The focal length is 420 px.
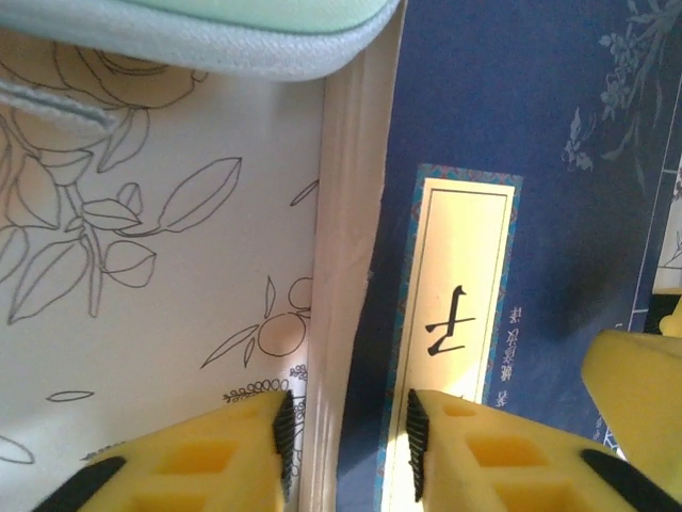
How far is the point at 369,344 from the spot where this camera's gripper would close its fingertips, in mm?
15

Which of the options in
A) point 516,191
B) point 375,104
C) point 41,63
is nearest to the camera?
point 41,63

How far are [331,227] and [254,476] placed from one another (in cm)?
5.2

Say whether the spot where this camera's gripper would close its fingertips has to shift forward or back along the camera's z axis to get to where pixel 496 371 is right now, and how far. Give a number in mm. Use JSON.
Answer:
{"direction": "forward", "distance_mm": 25}

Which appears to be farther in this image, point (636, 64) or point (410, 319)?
point (636, 64)

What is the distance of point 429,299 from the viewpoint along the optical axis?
103 millimetres

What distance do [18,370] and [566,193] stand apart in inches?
5.44

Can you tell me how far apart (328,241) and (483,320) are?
0.165 ft

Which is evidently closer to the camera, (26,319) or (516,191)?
(26,319)

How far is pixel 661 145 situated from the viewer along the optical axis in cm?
13.8

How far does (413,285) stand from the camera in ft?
0.327

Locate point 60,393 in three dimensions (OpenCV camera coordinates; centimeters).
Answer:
(-5.4, 2.6, 7.8)

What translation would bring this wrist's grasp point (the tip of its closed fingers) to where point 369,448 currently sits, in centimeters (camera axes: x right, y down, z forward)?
(0.4, 1.4, 1.0)

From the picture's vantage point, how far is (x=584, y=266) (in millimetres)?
130

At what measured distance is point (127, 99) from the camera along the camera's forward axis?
0.074 metres

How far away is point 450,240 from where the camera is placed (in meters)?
0.102

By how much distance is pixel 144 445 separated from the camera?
0.219ft

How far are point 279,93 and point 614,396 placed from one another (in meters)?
0.107

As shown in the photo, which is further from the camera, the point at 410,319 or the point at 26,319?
the point at 410,319

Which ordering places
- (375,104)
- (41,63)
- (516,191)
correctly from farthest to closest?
(516,191), (375,104), (41,63)

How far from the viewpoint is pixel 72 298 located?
0.076 metres

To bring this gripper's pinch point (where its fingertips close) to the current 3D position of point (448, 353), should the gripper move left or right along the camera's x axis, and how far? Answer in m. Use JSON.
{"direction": "right", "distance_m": 0.025}

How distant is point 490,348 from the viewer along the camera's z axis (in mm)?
116

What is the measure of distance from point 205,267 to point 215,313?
1.0cm

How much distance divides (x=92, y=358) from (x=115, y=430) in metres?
0.017

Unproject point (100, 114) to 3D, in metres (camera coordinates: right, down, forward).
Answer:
(-0.043, -0.025, 0.073)

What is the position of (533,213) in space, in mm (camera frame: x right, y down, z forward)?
(53, -12, 116)
